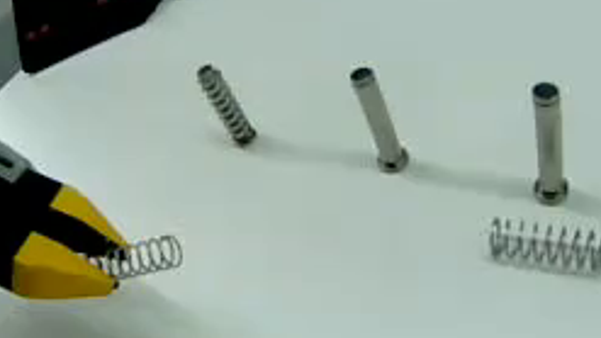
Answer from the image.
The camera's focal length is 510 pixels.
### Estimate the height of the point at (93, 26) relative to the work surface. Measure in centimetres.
2.1

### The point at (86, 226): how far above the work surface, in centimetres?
5.7

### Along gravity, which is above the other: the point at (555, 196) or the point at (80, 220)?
point at (80, 220)

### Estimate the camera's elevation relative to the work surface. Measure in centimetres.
18.7

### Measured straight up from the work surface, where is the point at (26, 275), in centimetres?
7.0

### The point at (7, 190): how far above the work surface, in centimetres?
8.9

